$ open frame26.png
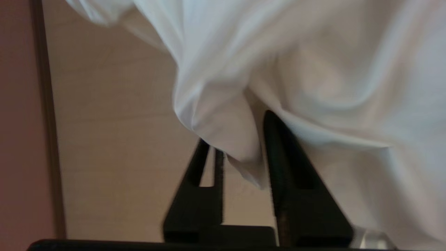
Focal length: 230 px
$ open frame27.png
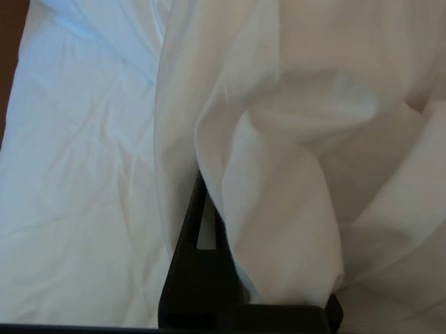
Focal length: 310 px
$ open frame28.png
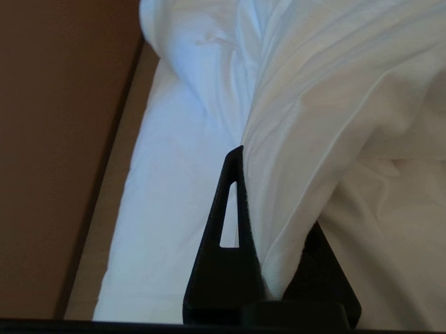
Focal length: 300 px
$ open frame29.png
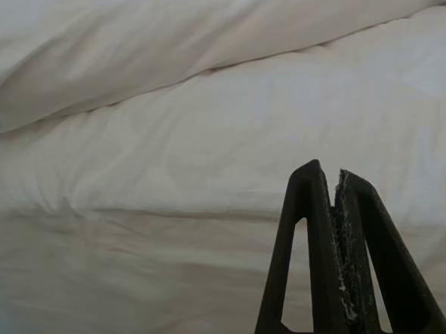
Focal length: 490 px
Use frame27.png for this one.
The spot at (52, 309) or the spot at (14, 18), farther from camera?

Farther: the spot at (14, 18)

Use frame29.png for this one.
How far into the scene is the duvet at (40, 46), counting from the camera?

The depth is 37.7 cm.

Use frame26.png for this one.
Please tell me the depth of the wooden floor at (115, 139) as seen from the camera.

86.1 cm, roughly.

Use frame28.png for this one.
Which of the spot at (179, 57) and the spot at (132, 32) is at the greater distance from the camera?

The spot at (132, 32) is the farther one.

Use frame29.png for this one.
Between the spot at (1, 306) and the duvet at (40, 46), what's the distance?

24.3 cm

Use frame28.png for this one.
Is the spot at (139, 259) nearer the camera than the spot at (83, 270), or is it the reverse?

the spot at (139, 259)

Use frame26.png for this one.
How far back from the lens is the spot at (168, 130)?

I'd estimate 79.3 cm.

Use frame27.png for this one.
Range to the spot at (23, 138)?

Close to 45.1 cm.

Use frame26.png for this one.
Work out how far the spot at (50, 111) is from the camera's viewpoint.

92.6 cm or so.

